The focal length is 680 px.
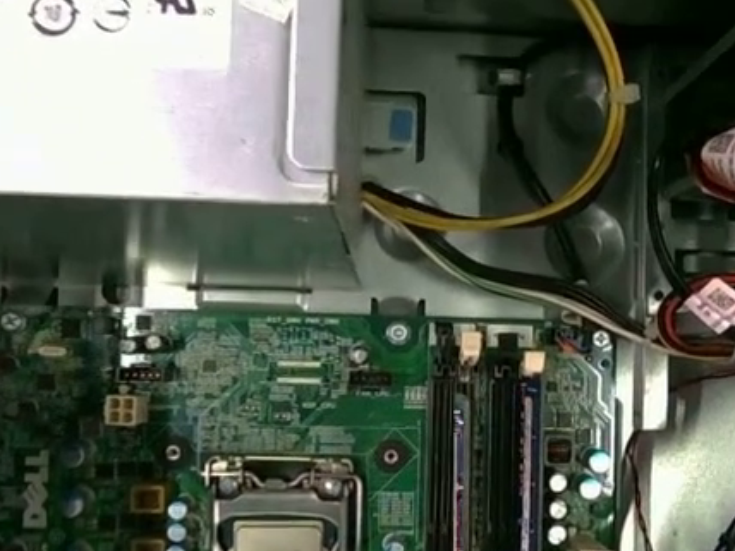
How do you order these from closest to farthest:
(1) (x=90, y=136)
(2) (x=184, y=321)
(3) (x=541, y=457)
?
(1) (x=90, y=136) < (3) (x=541, y=457) < (2) (x=184, y=321)

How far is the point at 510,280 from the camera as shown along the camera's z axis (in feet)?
0.783

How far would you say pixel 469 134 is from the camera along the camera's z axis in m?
0.258

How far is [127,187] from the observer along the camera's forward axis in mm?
102

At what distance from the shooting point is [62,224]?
0.419 ft

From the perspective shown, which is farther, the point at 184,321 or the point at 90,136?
the point at 184,321

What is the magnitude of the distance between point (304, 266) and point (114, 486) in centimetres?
11.6

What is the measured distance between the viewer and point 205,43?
4.08 inches

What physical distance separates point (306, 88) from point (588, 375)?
172 mm

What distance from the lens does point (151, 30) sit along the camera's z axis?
0.342ft

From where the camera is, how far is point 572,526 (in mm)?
223

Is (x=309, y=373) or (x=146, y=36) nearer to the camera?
(x=146, y=36)

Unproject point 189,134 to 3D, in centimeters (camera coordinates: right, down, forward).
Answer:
(-2.5, -2.0, 10.3)

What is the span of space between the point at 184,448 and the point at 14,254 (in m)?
0.089

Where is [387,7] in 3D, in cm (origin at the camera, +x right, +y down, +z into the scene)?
(0.8, -9.4, 24.8)

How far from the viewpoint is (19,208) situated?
11.4 cm

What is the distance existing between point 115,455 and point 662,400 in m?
0.196

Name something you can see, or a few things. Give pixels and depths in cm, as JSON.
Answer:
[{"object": "power supply", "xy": [98, 52], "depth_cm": 10.4}, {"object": "green motherboard", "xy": [306, 380], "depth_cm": 23.9}]
